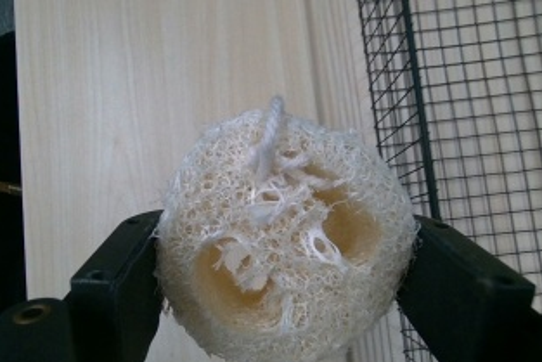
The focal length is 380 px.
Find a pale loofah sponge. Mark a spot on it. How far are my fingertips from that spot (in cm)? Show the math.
Where the fingertips would meet: at (273, 229), depth ≈ 11.2 cm
Pale loofah sponge: at (286, 232), depth ≈ 7.9 cm
Forward = object depth − fingertip depth = 7.9 − 11.2 = -3.3 cm
Right of the fingertips ≈ 0.0 cm
Down from the fingertips ≈ -0.1 cm
Straight-line distance = √(forward² + right² + down²) = √((-3.3)² + 0.0² + (-0.1)²) = 3.3 cm
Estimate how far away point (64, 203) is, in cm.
25.9
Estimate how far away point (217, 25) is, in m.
0.267
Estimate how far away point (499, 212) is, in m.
0.243
